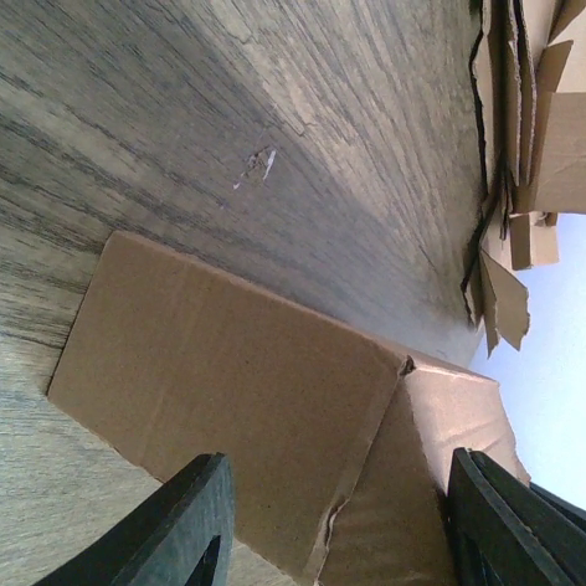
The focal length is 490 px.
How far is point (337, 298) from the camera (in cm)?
26.7
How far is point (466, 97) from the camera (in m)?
0.319
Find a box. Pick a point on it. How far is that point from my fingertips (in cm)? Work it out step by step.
Where the fingertips would meet: at (340, 479), depth ≈ 9.5 cm
Box: at (339, 425), depth ≈ 10.0 cm
Forward = object depth - fingertip depth = 10.0 - 9.5 = 0.5 cm
Right of the fingertips ≈ 0.0 cm
Down from the fingertips ≈ -1.0 cm
Total distance = √(forward² + right² + down²) = √(0.5² + 0.0² + (-1.0)²) = 1.1 cm
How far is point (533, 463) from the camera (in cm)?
71.4
